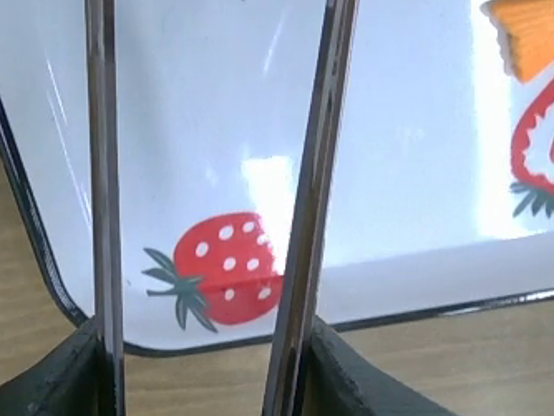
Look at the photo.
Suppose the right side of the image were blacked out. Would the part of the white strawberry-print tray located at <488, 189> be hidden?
yes
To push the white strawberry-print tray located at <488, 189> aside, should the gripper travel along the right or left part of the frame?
right
